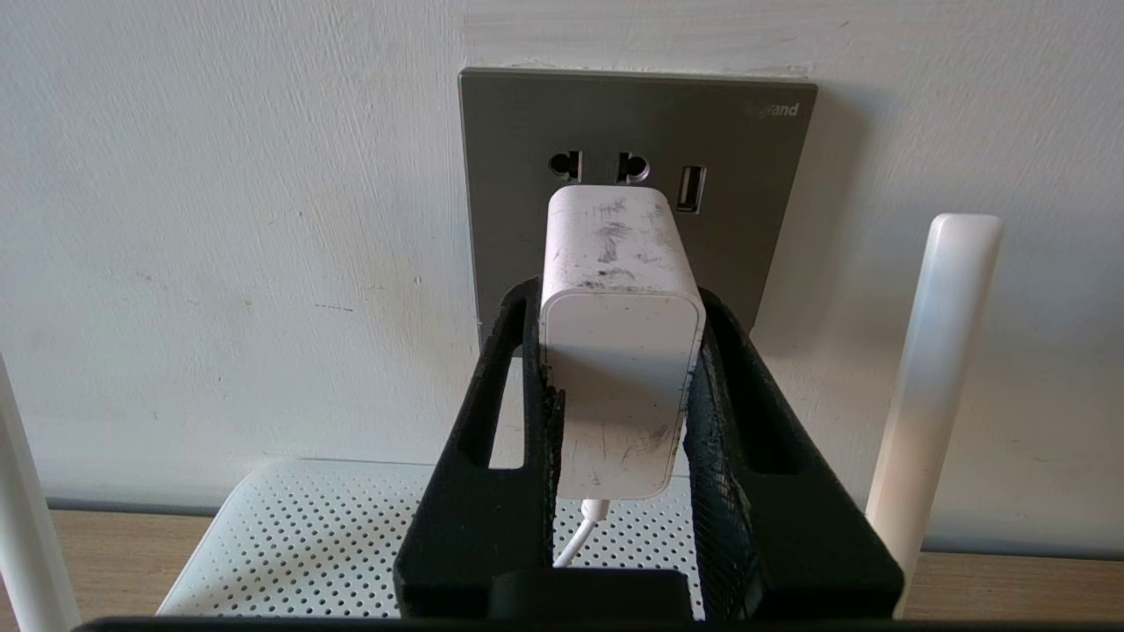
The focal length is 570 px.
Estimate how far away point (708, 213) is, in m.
0.164
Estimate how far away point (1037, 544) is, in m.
0.249
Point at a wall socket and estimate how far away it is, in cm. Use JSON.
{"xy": [696, 137], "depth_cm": 15.3}
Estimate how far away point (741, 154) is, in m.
0.154
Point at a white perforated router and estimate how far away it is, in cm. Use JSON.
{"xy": [622, 314], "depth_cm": 10.1}
